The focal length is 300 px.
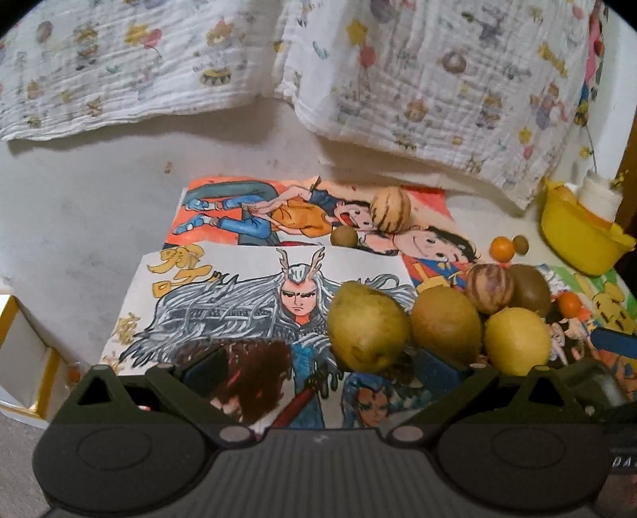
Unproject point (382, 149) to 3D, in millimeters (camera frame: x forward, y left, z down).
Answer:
(329, -72, -153)

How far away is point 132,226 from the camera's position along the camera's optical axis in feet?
1.298

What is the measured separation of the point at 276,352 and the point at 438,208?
1.127 feet

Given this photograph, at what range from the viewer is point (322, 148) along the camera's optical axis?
13.69 inches

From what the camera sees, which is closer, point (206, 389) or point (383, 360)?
point (206, 389)

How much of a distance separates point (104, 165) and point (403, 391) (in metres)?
0.465

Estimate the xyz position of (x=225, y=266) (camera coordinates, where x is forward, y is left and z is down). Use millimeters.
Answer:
(249, 85, -9)

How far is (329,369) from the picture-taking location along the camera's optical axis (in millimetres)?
191

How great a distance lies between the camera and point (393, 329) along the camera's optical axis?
17.5cm

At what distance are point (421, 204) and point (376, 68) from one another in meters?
0.217

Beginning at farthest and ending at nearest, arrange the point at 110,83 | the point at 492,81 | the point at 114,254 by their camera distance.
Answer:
the point at 114,254, the point at 492,81, the point at 110,83

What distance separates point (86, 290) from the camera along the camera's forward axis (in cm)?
46.3

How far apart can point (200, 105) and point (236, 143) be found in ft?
0.269

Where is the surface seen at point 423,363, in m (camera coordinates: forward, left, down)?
(0.129, -0.048, 0.041)

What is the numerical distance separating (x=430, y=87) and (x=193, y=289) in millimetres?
351

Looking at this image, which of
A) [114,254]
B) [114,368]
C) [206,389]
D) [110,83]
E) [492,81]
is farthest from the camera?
[114,254]

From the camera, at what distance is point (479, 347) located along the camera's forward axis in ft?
0.629

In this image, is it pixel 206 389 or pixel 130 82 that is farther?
pixel 130 82

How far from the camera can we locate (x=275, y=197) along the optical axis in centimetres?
36.5

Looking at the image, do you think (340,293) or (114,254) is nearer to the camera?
(340,293)

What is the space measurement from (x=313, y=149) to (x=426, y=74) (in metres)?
0.182

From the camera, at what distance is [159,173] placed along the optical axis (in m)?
0.352

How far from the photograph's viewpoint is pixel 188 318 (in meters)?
0.198
